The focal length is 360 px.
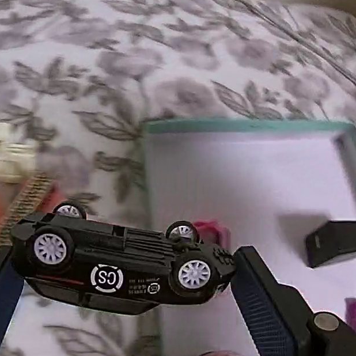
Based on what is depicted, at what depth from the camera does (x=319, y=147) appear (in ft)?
1.185

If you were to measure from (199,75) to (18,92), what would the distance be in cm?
19.5

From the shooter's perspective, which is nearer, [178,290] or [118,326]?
[178,290]

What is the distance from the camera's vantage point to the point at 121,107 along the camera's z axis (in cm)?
33.9

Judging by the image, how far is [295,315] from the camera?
0.081 meters

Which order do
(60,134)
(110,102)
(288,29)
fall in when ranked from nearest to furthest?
(60,134), (110,102), (288,29)

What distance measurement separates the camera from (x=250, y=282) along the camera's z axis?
99 millimetres

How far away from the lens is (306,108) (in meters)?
0.388

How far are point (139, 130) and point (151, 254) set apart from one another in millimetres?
240

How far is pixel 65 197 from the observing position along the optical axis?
0.286 meters

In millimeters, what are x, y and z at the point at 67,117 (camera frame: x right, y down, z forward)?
(-105, -58, 323)

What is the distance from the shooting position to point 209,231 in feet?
0.917

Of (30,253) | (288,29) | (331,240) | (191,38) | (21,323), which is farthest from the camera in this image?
(288,29)

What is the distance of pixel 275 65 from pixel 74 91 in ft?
0.795

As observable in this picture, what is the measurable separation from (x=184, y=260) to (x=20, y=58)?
330 mm

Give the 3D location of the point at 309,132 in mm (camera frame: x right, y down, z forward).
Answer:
(139, -46, 351)

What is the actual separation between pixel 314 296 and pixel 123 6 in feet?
1.300

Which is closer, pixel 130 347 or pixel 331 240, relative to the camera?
pixel 130 347

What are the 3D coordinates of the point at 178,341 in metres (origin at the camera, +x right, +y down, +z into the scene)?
(0.004, 0.122, 0.247)

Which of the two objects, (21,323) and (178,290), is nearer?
(178,290)

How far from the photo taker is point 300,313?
8.1cm

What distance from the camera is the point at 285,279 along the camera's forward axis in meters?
0.285

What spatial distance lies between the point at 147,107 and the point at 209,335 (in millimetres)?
217
